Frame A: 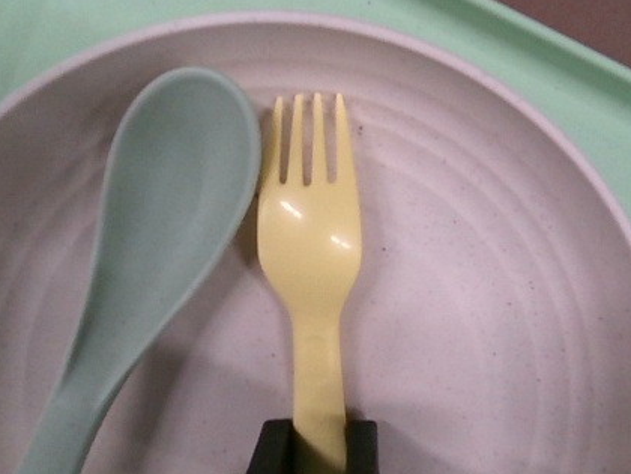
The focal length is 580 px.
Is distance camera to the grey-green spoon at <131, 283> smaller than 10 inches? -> Yes.
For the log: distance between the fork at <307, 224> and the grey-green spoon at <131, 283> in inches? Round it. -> 2 inches.
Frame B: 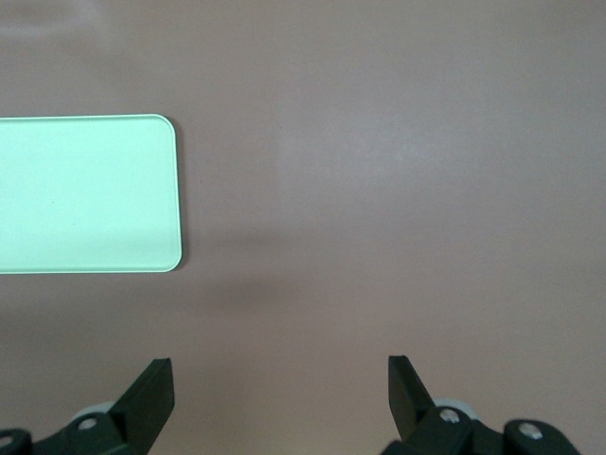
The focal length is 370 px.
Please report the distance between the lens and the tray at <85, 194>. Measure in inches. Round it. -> 25 inches.
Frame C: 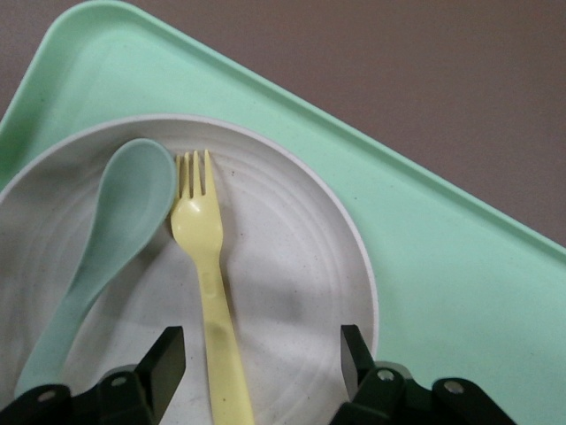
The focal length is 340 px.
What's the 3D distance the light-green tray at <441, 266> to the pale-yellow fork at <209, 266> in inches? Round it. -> 5 inches.
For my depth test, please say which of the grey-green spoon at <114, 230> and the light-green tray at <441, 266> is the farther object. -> The light-green tray.
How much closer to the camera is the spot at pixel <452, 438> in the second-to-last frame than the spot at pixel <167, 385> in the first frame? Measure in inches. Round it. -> 3 inches.
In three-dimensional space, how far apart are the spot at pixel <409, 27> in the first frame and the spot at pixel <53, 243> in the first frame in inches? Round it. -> 4 inches.
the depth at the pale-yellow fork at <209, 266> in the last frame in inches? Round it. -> 7 inches.
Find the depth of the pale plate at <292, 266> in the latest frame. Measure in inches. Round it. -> 7 inches.
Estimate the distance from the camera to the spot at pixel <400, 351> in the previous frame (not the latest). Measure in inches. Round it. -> 26 inches.
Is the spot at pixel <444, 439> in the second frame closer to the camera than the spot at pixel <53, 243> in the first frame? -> Yes.
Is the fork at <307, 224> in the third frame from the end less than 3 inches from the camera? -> No.
